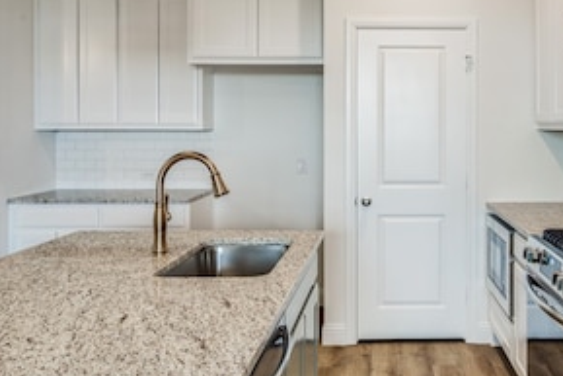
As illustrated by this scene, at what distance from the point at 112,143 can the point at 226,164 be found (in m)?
0.87

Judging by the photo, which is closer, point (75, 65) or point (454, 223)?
point (454, 223)

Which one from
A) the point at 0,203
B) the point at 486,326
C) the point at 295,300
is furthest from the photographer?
the point at 0,203

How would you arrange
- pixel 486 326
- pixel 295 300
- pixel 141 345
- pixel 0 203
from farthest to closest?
pixel 0 203
pixel 486 326
pixel 295 300
pixel 141 345

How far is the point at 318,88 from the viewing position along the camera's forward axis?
14.9ft

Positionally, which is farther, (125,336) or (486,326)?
(486,326)

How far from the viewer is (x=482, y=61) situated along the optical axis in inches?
137

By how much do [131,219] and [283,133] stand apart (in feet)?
4.05

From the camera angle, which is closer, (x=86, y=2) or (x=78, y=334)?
(x=78, y=334)

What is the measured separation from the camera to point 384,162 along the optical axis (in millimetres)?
3654

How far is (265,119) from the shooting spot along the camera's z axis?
4.65 metres

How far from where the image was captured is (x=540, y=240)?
7.45ft

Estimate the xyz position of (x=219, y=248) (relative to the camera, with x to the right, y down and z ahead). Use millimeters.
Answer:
(-227, 233, 2493)

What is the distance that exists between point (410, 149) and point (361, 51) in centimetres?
69

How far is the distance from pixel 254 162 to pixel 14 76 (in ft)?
5.55

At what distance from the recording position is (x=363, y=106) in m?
3.65

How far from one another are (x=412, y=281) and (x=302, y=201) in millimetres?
1264

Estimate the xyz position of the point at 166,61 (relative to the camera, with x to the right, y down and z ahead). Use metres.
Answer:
(-0.79, -0.93, 4.43)

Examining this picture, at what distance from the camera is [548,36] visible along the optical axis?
10.1 ft

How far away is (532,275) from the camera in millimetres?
2199

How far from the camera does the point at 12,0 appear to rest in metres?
4.29

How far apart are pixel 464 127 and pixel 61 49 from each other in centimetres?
293

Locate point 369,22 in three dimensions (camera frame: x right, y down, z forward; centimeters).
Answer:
(55, -103, 355)
